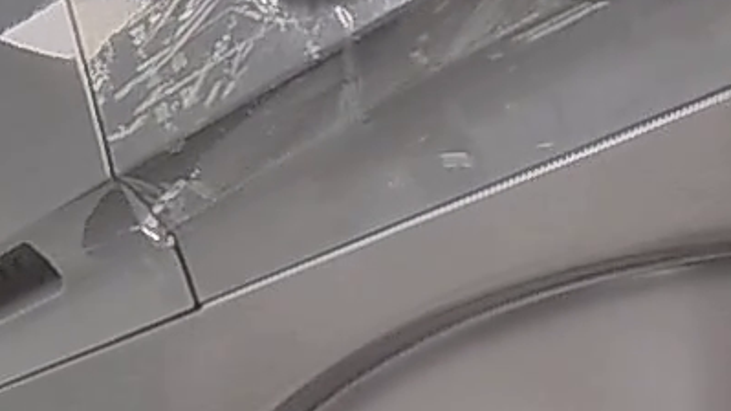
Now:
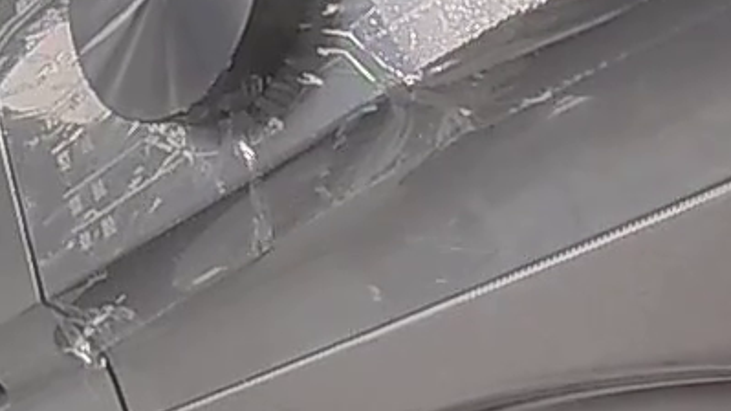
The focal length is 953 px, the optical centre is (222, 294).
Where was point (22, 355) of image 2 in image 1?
[83, 236]
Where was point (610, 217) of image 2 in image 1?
[710, 81]
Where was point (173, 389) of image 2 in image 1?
[243, 266]
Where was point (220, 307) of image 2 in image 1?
[301, 178]
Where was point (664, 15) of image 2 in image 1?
out of view
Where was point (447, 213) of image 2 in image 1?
[546, 78]
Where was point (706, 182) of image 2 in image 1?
out of view
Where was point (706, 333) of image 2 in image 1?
out of view
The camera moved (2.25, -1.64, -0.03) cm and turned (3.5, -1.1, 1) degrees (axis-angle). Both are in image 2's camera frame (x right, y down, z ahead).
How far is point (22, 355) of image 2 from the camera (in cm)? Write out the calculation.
Same point in image 1: (83, 236)
Lens distortion: small
Corrected for the turn = (83, 236) rotated by (-3.5, 1.1, -1) degrees = (101, 297)
Disparity in x = 101 - 22 = 79 px
Pixels from centre = 101 - 222 = -121 px
Depth = (focal length × move right - pixels from centre × move ahead) / disparity = (953 × 2.25 - (-121) × (-0.03)) / 79 = (2144.25 - 3.63) / 79 = 2140.62 / 79 = 27.1 cm
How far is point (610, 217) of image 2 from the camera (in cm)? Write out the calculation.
Same point in image 1: (710, 81)
Lens distortion: too large to triangulate
Depth by eye ≈ 15.7 cm
